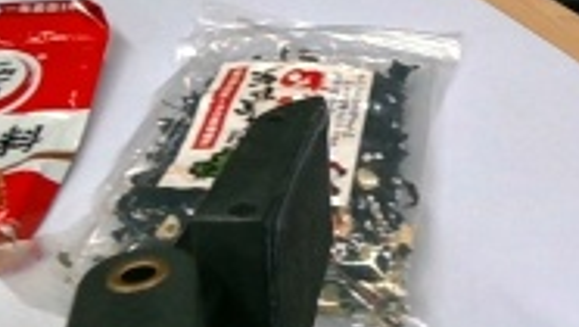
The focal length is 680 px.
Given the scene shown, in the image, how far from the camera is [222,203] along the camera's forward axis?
0.08 meters

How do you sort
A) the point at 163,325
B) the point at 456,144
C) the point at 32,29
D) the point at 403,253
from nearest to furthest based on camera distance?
the point at 163,325
the point at 403,253
the point at 456,144
the point at 32,29

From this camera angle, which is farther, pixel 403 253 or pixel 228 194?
pixel 403 253

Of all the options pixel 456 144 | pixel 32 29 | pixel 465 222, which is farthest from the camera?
pixel 32 29

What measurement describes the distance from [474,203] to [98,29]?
0.930 feet

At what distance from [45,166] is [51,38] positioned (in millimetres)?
118

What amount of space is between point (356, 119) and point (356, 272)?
10.6 cm

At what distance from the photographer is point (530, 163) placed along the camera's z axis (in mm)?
398

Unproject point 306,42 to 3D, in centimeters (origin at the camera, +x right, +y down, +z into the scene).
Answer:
(1.3, -8.5, 47.2)

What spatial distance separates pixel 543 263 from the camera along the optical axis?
1.143 ft

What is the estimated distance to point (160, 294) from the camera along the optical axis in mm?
69

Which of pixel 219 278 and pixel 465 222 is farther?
pixel 465 222

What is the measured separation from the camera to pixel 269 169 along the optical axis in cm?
8.3

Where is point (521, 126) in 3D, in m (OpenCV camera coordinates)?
(0.150, -0.024, 0.420)

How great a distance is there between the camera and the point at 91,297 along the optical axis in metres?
0.07

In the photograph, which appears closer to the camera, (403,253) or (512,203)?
(403,253)

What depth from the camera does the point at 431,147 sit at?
0.41 meters

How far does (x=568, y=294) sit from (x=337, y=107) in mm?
170

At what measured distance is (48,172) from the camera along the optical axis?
0.41m

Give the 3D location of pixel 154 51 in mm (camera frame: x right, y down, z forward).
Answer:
(-93, -81, 502)

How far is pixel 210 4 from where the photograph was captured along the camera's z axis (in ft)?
1.73

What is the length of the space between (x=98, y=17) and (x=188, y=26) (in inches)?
2.49

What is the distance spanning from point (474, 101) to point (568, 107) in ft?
0.21
